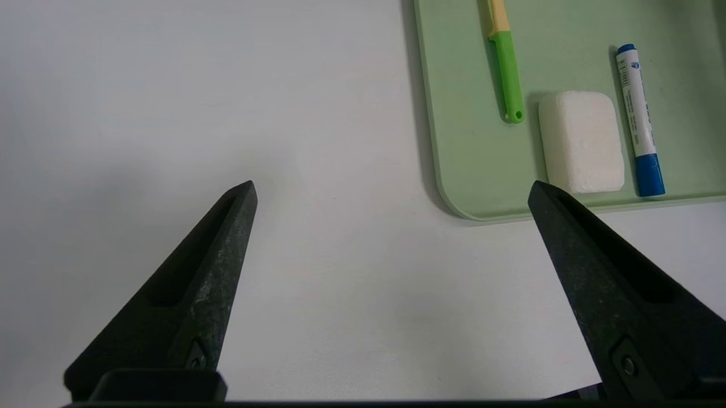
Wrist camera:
Operator: What's the camera depth reading for the spot at 352,324?
Robot: 250mm.
Operator: quick q: the spot at 560,289 farther from cam than the spot at 290,148? (Y/N)
Robot: Y.
Operator: How far back from the lens is the spot at 346,191?
Robot: 261mm.
Operator: camera to the spot at 481,221 distance pls
Robot: 289mm.
Operator: So how far is the spot at 346,191 from the spot at 481,221?
Robot: 111mm.
Operator: Between the spot at 560,289 and the spot at 352,324, what's the distance?
Robot: 180mm.
Operator: For this image, determine the depth of the spot at 303,107.
Robot: 260mm.
Operator: Can you tell how far the spot at 581,116 is from the camera?
Robot: 296mm.
